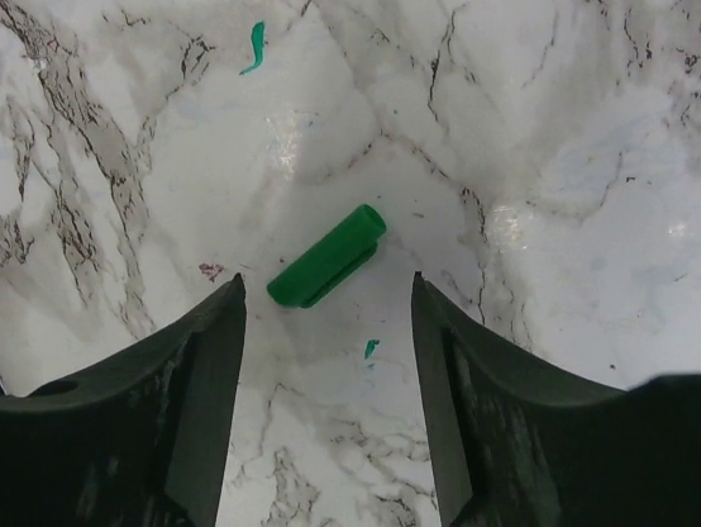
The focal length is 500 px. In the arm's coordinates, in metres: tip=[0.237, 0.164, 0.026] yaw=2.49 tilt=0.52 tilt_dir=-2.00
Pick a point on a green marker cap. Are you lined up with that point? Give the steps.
Green marker cap: at (327, 255)
Going straight down, the gripper lands at: (333, 276)
Gap right in the image ≈ -0.002 m
Gap up in the image ≈ 0.007 m
Image right, in the arm's axes = (cos(yaw), sin(yaw)) = (cos(2.49), sin(2.49)) = (-0.795, 0.606)
Image up, in the arm's axes = (-sin(yaw), cos(yaw)) = (-0.606, -0.795)
Move = gap right * image right + gap up * image up = -0.002 * (-0.795, 0.606) + 0.007 * (-0.606, -0.795) = (-0.003, -0.007) m
Goal = tip + move = (0.237, 0.164) + (-0.003, -0.007) = (0.234, 0.157) m
Length of the move = sqrt((-0.003)^2 + (-0.007)^2) = 0.008 m
Lined up (within 0.02 m)? 0.008 < 0.02, so yes
